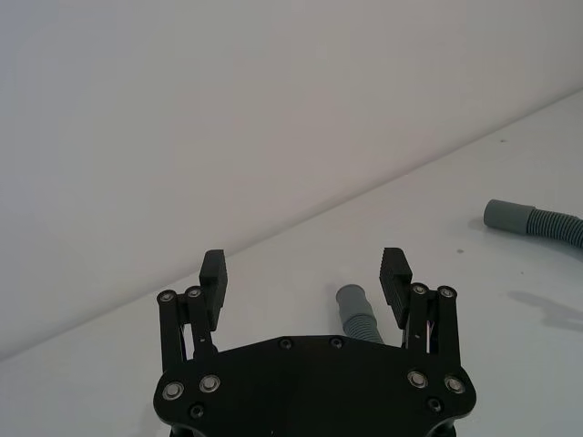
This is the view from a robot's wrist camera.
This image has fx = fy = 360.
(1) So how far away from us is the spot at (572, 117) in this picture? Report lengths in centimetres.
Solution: Approx. 58.8cm
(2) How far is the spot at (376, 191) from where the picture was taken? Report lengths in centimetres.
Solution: Approx. 48.6cm
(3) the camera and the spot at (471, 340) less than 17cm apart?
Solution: No
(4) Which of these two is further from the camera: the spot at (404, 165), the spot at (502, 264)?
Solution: The spot at (404, 165)
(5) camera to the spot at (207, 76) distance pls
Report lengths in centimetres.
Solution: Approx. 32.9cm
